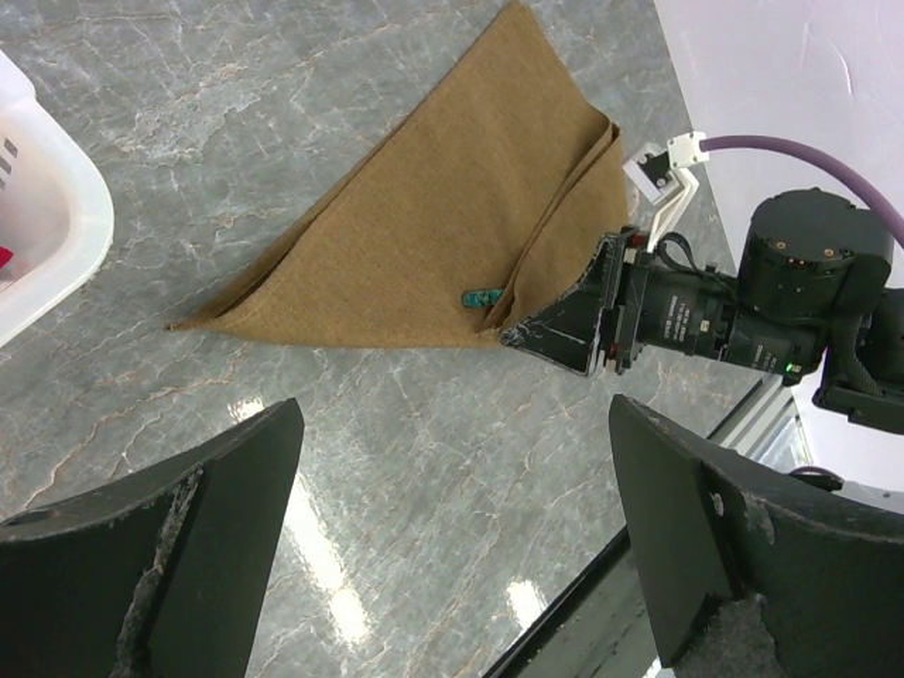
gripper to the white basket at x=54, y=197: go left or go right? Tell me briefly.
Compared with the jaws, the white basket at x=54, y=197 is off to the left.

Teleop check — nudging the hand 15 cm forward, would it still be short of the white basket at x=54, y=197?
no

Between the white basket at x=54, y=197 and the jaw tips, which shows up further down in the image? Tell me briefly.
The jaw tips are further down in the image.

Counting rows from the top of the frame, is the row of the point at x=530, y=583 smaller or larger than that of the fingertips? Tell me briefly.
The row number is larger for the point at x=530, y=583.

